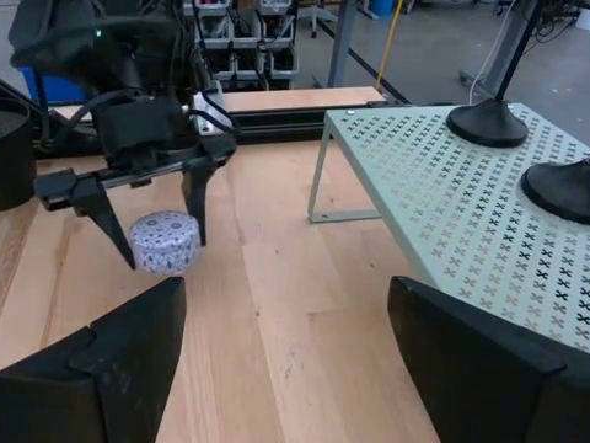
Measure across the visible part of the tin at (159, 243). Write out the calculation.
Actual size ≈ 5.8 cm
Endpoints: (130, 243), (199, 243)
Size in the image = 199 - 130 = 69 px
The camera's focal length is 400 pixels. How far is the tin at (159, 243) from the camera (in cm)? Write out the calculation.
Depth = focal length × actual size / size in the image = 400 × 5.8 / 69 = 33.6 cm
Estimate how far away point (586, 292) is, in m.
0.23
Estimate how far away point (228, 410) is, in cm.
30.6
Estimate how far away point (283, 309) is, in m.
0.38
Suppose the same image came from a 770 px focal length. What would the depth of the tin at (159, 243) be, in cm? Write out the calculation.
Depth = focal length × actual size / size in the image = 770 × 5.8 / 69 = 64.7 cm
